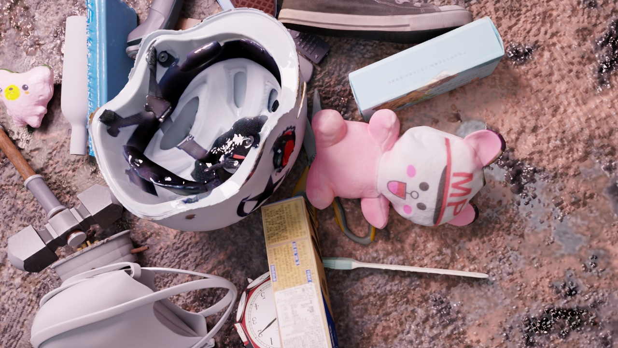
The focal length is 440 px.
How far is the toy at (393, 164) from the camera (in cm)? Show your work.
Edge pixels: (314, 116), (500, 154)
Actual size ~ 22.3 cm
Size in pixels = sqrt((500 - 314)**2 + (154 - 116)**2) = 190 px
Depth = focal length * actual size / size in pixels = 440 * 22.3 / 190 = 51.6 cm
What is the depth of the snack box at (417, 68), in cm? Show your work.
Edge pixels: (355, 100), (502, 39)
Actual size ~ 19.3 cm
Size in pixels = sqrt((502 - 355)**2 + (100 - 39)**2) = 159 px
Depth = focal length * actual size / size in pixels = 440 * 19.3 / 159 = 53.4 cm
